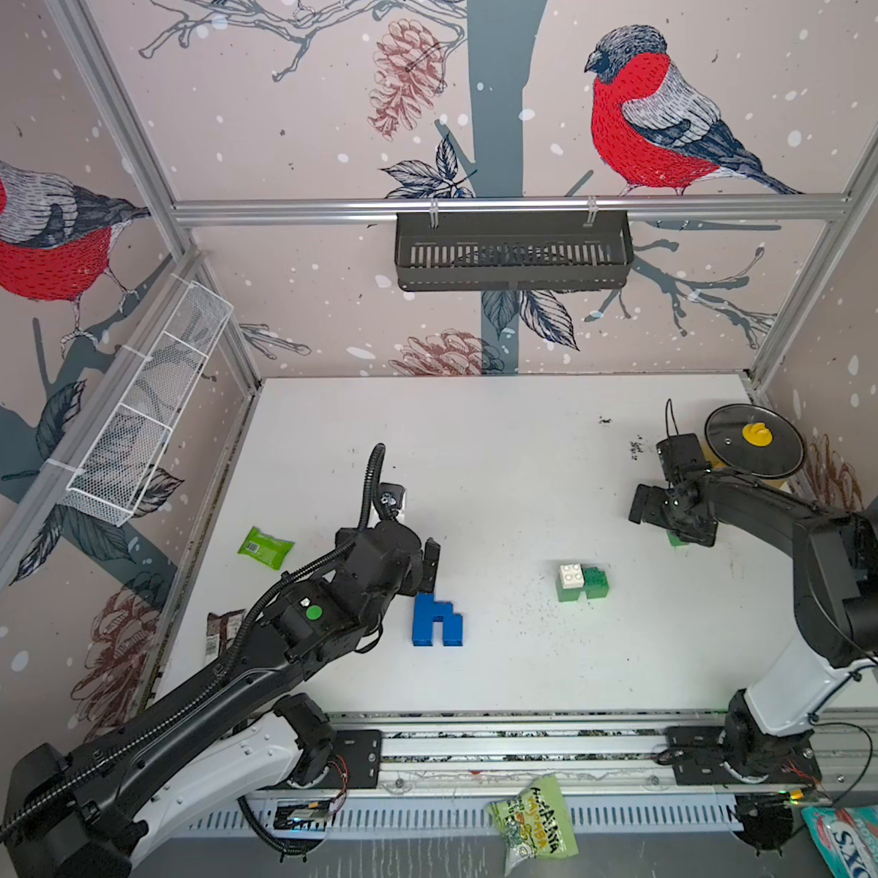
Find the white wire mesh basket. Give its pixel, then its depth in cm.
(107, 486), 72.9 cm
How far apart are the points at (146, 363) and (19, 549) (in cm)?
30.9
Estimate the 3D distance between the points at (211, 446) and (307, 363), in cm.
27.6
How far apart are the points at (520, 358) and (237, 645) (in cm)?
89.1
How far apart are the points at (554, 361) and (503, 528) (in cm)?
44.9
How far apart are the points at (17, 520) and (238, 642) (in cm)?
32.6
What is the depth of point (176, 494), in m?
0.994
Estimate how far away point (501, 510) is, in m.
1.001
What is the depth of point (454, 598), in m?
0.904
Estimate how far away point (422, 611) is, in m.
0.862
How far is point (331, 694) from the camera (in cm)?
81.9
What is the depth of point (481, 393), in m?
1.263
